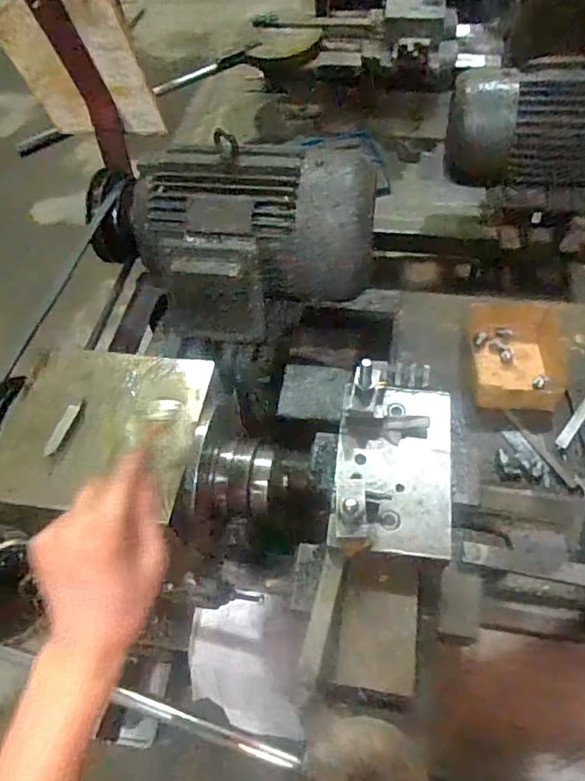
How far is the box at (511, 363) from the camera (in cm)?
79.5
